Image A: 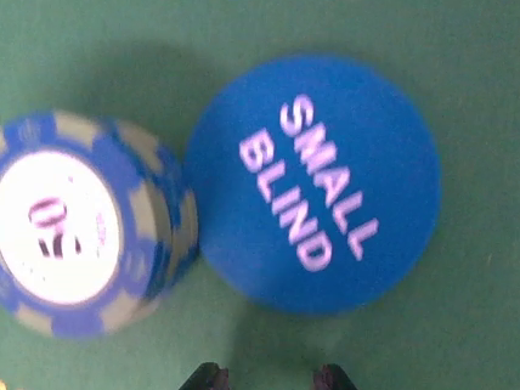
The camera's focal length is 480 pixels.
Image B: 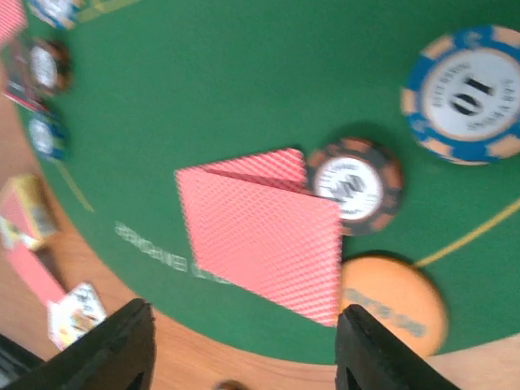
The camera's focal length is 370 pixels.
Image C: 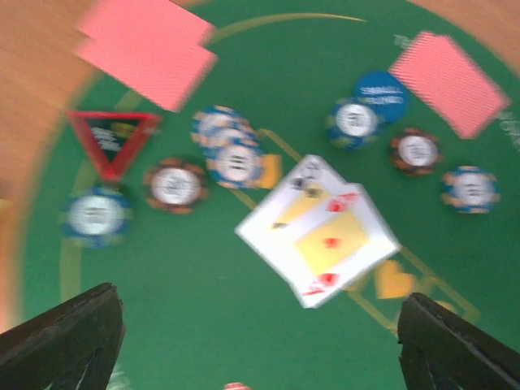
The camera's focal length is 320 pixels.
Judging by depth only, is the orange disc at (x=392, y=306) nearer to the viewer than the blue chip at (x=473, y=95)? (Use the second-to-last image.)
no

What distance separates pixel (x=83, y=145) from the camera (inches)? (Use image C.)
approx. 9 inches

